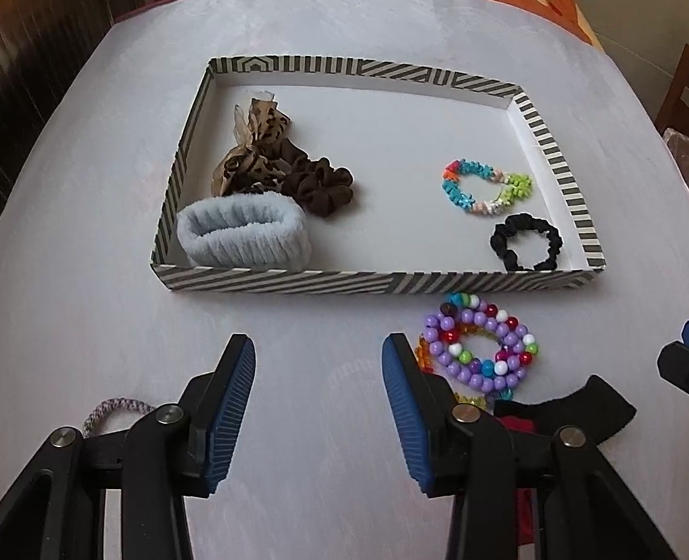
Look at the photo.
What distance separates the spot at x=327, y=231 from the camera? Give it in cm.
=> approx. 26.4 centimetres
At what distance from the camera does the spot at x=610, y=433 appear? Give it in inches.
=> approx. 7.2 inches
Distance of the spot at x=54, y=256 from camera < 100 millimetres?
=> no
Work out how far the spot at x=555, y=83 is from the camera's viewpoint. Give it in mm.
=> approx. 383 millimetres
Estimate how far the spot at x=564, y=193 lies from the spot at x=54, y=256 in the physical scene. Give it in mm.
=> approx. 440 millimetres
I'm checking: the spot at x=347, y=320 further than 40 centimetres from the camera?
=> no
